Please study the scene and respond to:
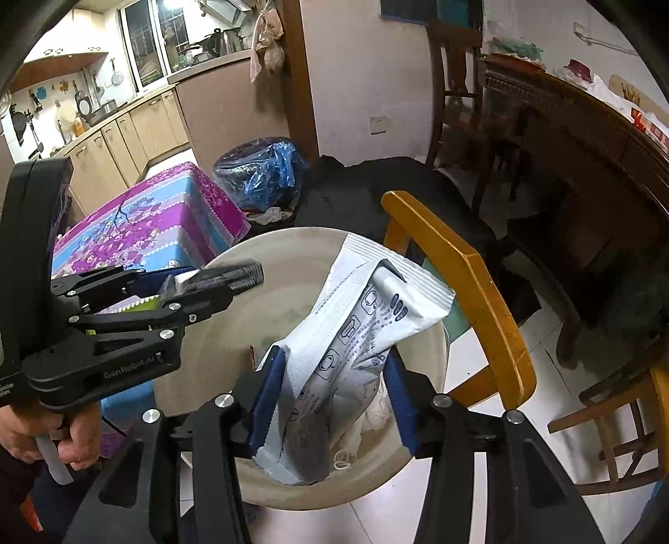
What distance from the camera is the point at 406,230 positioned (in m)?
0.290

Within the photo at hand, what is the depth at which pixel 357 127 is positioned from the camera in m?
1.033

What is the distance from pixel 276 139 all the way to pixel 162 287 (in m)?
1.174

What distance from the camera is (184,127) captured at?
3.106 ft

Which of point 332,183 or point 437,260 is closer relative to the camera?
point 437,260

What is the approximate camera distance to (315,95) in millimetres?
845

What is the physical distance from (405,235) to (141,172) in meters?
2.711

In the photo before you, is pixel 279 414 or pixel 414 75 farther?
pixel 414 75

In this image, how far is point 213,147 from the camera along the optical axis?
1.080 metres

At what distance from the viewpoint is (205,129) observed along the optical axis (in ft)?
3.241

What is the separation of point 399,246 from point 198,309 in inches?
10.45

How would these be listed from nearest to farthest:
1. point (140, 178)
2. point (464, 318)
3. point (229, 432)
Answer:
point (229, 432), point (464, 318), point (140, 178)

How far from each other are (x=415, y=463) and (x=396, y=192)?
0.639 meters

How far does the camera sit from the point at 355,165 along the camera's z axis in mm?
1130

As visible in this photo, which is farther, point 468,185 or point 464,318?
point 468,185

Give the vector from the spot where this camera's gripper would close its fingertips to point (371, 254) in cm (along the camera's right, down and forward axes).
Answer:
(1.9, -5.3, 0.6)

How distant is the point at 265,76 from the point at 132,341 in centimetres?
116.7

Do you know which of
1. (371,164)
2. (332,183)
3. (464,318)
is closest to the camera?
(464,318)

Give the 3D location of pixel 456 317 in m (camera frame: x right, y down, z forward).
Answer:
(0.127, 0.033, 0.244)

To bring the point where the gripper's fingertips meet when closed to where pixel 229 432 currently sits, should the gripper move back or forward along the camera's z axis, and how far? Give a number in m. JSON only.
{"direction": "back", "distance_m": 0.065}

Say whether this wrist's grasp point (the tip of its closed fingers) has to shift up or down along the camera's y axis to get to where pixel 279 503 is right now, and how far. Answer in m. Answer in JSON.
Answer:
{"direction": "down", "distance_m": 0.102}

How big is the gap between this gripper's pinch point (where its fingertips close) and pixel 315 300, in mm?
209

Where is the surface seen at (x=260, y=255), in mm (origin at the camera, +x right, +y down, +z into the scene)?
(-77, -31, 259)

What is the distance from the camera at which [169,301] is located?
0.122m

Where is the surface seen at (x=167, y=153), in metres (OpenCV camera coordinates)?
(-1.790, -1.419, 2.058)

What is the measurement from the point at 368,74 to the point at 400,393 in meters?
1.218

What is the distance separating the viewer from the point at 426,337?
0.638ft
